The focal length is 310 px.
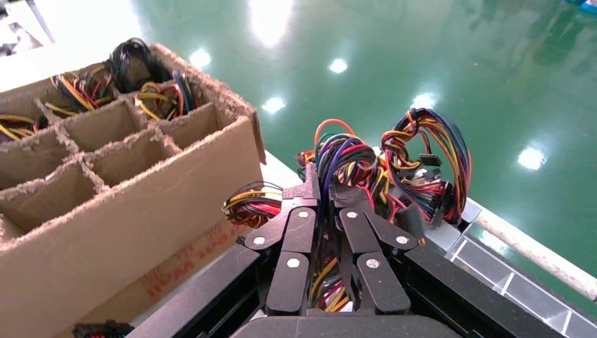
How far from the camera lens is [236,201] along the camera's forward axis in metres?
0.341

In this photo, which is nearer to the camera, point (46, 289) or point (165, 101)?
point (46, 289)

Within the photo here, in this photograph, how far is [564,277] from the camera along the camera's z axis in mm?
403

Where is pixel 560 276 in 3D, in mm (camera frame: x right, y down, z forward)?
(345, 139, 406)

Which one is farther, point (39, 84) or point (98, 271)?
point (39, 84)

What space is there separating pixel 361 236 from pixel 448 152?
0.270m

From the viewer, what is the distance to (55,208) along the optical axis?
36.5 centimetres

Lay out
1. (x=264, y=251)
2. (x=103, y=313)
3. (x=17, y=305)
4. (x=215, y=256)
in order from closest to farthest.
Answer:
1. (x=264, y=251)
2. (x=17, y=305)
3. (x=103, y=313)
4. (x=215, y=256)

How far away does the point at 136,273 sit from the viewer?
0.390m

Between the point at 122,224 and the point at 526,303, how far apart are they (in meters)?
0.542

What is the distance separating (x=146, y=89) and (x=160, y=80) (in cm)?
5.4

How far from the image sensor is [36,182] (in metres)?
0.342

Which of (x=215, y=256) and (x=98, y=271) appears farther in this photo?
(x=215, y=256)

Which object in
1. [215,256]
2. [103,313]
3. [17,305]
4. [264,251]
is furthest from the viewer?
[215,256]

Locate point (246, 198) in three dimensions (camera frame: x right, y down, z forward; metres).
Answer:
(-0.060, 0.028, 0.334)

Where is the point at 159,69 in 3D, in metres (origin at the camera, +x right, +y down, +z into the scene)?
(-0.233, -0.169, 0.502)

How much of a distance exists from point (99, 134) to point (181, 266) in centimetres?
23.5

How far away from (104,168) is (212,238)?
0.650ft

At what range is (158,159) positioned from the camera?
0.426m

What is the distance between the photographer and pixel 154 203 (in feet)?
1.163

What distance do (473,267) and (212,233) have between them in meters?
0.403

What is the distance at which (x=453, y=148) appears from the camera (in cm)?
32.3

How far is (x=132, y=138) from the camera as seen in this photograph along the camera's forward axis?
1.295ft
